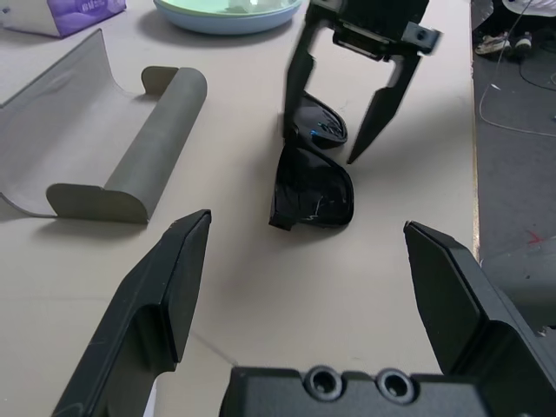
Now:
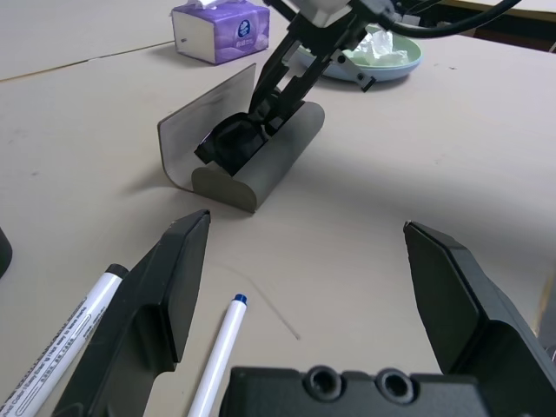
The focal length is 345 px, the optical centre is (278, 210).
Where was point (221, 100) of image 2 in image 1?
[65, 85]
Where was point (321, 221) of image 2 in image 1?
[230, 212]
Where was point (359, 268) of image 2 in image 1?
[285, 260]
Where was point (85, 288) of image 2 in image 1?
out of view
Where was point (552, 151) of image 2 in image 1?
[446, 79]
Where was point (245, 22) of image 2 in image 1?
out of view
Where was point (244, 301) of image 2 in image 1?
hidden
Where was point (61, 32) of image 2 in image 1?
out of view
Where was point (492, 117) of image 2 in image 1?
hidden
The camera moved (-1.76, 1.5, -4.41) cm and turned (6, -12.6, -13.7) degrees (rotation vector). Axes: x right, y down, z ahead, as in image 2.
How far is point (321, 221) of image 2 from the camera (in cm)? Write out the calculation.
Same point in image 1: (230, 212)
Lens distortion: small
With the camera's turn undone = (230, 212) rotated by (-6, 12.6, 13.7) degrees = (302, 246)
Parallax in y = 246 − 221 = 25 px
Pixels from centre = 246 − 210 = 36 px
Depth = (focal length × move down − pixels from centre × move ahead) ÷ parallax = (345 × 1.5 − 36 × (-4.41)) ÷ 25 = (517.5 − (-158.76)) ÷ 25 = 676.26 ÷ 25 = 27.1 cm
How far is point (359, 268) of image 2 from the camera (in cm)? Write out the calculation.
Same point in image 1: (285, 260)
Lens distortion: small
With the camera's turn undone = (285, 260) rotated by (-6, 12.6, 13.7) degrees = (346, 309)
Parallax in y = 309 − 268 = 41 px
Pixels from centre = 309 − 210 = 99 px
Depth = (focal length × move down − pixels from centre × move ahead) ÷ parallax = (345 × 1.5 − 99 × (-4.41)) ÷ 41 = (517.5 − (-436.59)) ÷ 41 = 954.09 ÷ 41 = 23.3 cm
